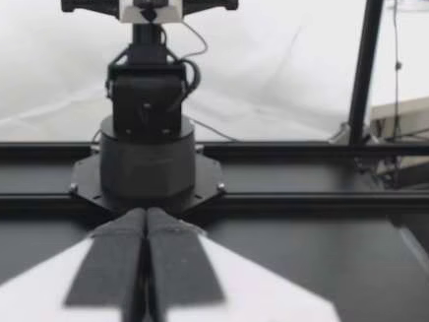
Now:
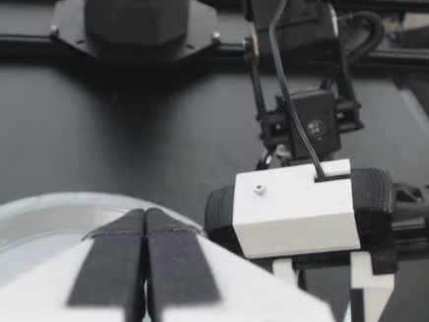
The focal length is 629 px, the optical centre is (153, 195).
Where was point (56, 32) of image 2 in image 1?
[75, 190]
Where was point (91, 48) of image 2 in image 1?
[106, 203]
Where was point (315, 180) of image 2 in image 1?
hidden
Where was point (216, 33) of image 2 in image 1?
[222, 184]
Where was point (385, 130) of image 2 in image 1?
[386, 266]
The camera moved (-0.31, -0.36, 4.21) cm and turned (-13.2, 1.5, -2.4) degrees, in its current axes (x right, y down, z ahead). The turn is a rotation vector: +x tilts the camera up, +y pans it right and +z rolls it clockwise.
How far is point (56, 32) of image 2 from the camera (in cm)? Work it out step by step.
Same point in image 1: (75, 190)
Lens distortion: small
Without the rotation = (75, 190) rotated by (13.2, -1.5, 2.4) degrees = (59, 38)
Disparity in y = 38 - 32 = 6 px, too small to triangulate
Estimated depth ≈ 72.8 cm
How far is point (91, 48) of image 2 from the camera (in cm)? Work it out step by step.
Same point in image 1: (106, 203)
Lens distortion: small
Without the rotation = (106, 203) rotated by (13.2, -1.5, 2.4) degrees = (91, 53)
Disparity in y = 53 - 48 = 5 px, too small to triangulate
Estimated depth ≈ 70.3 cm
